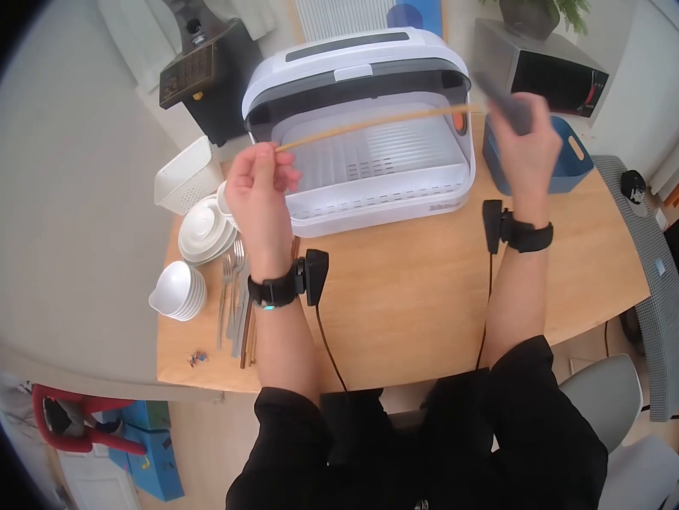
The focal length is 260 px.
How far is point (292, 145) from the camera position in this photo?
0.26 metres

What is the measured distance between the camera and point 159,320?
476 mm

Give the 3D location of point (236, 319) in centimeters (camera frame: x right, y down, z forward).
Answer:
(-19.7, 12.1, 46.1)

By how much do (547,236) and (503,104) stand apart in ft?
0.54

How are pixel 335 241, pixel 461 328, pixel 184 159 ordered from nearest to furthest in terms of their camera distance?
pixel 461 328
pixel 335 241
pixel 184 159

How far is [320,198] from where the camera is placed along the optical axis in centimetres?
47.8

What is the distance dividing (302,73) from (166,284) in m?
0.45

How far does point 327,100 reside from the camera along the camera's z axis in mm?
447

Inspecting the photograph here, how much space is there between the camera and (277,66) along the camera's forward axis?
0.959 feet

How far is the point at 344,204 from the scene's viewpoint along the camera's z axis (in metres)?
0.47

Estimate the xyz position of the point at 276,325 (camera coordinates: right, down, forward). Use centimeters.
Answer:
(-7.9, 8.7, 31.0)

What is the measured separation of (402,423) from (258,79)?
747 millimetres

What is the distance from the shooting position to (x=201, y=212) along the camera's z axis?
0.55 metres

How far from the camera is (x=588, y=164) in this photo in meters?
0.33

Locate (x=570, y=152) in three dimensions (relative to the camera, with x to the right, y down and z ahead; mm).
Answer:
(506, -229, 375)

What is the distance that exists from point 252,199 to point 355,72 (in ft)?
0.68

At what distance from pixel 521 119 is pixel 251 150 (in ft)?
0.94

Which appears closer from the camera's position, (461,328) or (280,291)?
(280,291)

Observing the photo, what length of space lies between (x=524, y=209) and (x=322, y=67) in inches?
12.47

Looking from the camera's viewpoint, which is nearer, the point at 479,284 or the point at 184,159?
the point at 479,284

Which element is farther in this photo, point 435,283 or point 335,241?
point 335,241

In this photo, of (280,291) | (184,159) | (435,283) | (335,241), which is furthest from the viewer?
(184,159)

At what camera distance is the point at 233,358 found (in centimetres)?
42.7
